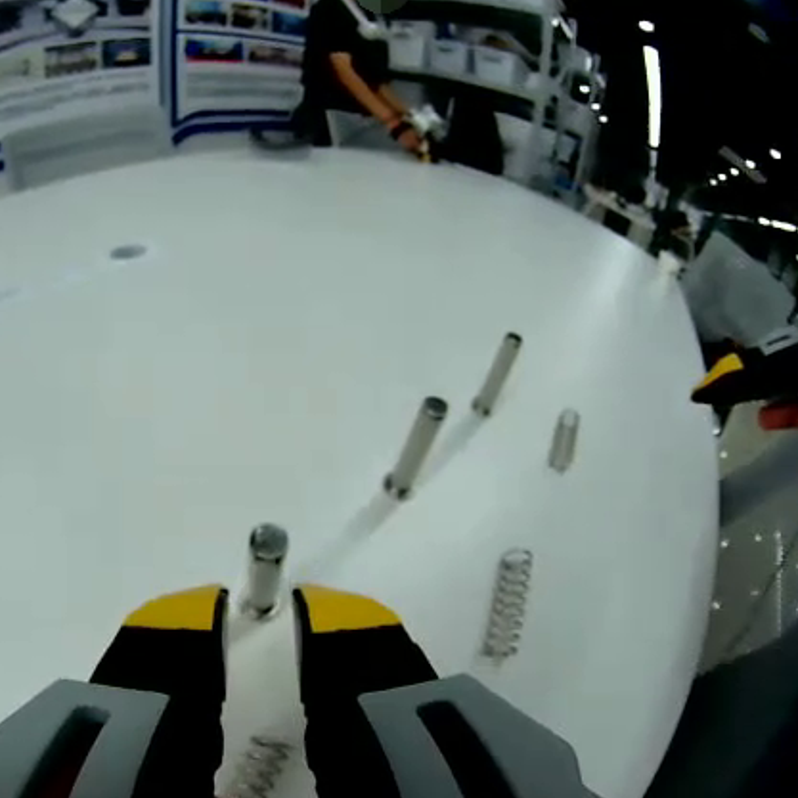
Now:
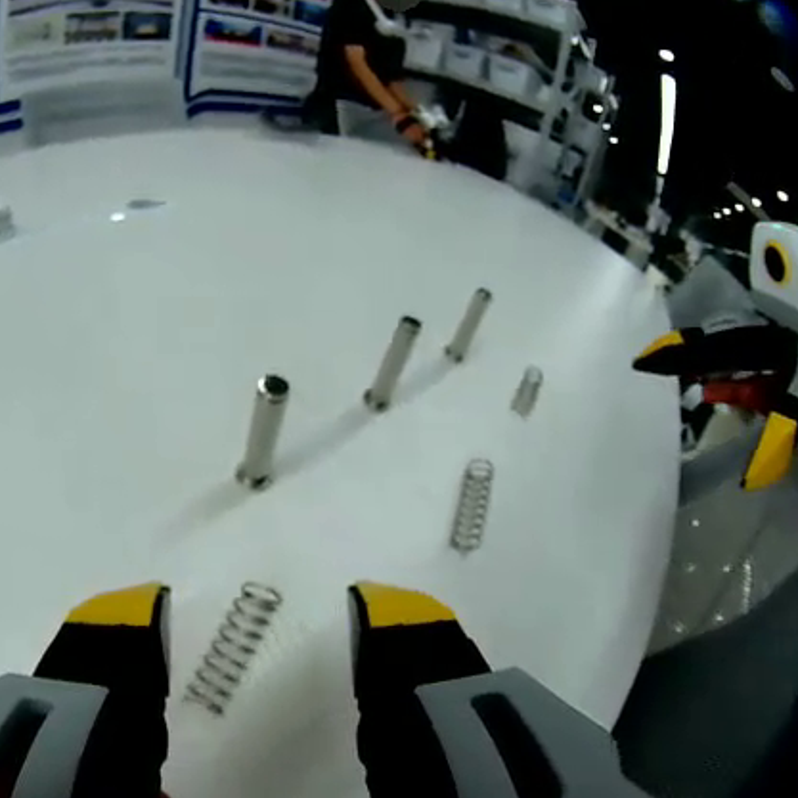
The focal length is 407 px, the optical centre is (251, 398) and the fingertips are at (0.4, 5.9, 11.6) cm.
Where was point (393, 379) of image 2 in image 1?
[416, 467]
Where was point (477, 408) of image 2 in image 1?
[510, 470]
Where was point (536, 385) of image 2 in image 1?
[573, 430]
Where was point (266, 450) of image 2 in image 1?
[269, 589]
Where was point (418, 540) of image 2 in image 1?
[451, 648]
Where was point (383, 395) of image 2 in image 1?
[405, 483]
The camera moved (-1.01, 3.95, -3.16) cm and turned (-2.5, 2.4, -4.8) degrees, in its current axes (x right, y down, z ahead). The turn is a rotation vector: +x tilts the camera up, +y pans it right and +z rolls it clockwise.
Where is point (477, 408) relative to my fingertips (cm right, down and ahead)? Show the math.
Same point in image 1: (510, 470)
Lens distortion: too large to triangulate
Depth ≈ 23.8 cm
Right of the camera ≈ 14.8 cm
Down from the camera ≈ 0.7 cm
From the fingertips = (right, down, depth) - fingertips = (14.8, 0.7, 23.8) - (0.4, 5.9, 11.6) = (14.4, -5.2, 12.2) cm
Between the fingers? no
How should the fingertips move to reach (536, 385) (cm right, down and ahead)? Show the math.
Same point in image 1: (573, 430)
Lens distortion: too large to triangulate
Depth ≈ 24.8 cm
Right of the camera ≈ 21.1 cm
Down from the camera ≈ -0.9 cm
From the fingertips = (right, down, depth) - fingertips = (21.1, -0.9, 24.8) - (0.4, 5.9, 11.6) = (20.7, -6.8, 13.2) cm
Between the fingers? no
